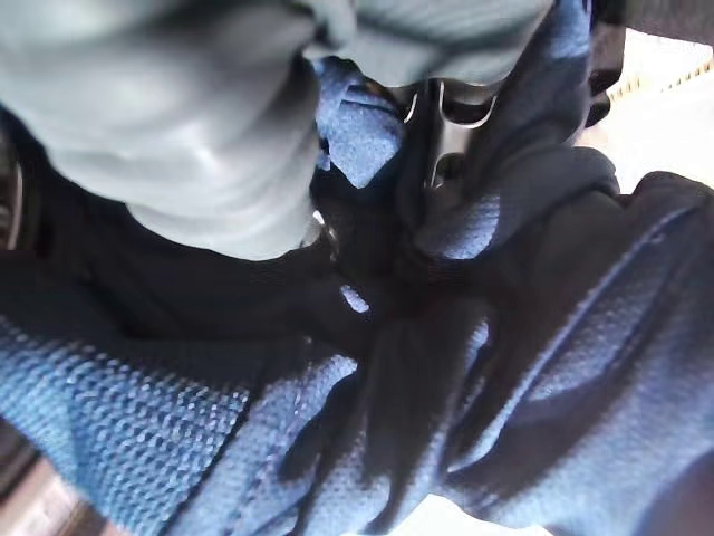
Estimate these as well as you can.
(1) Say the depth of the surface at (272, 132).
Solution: 6.6 centimetres
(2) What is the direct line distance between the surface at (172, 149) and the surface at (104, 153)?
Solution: 1.3 centimetres
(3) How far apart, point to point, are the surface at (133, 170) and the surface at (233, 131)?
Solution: 2.0 centimetres
